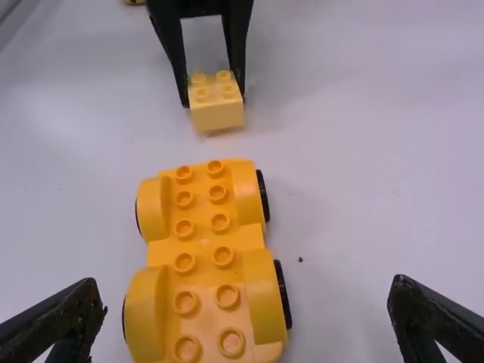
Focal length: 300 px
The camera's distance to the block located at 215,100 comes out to 17.8 cm.
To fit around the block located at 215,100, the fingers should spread 3.2 cm.
